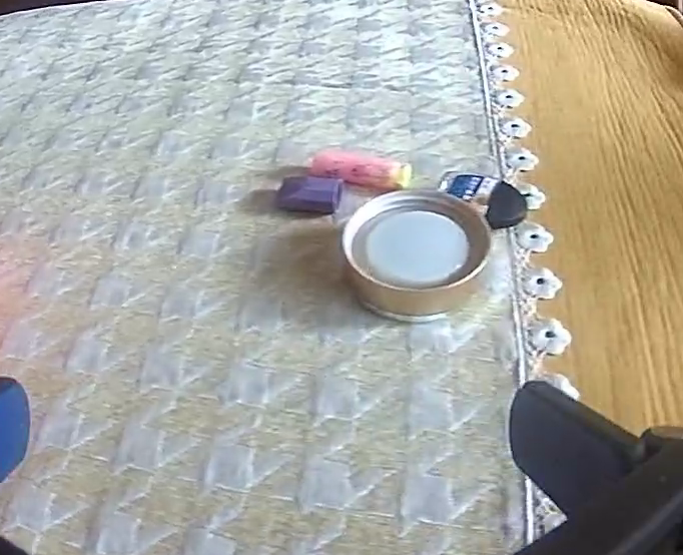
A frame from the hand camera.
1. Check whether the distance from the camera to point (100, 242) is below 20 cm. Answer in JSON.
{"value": false}
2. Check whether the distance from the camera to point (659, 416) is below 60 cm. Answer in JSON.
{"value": true}
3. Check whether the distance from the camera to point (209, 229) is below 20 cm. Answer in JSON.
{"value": false}
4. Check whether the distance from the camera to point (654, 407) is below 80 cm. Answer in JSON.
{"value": true}
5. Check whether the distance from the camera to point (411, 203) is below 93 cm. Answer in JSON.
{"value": true}
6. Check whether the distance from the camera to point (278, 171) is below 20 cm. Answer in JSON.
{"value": false}
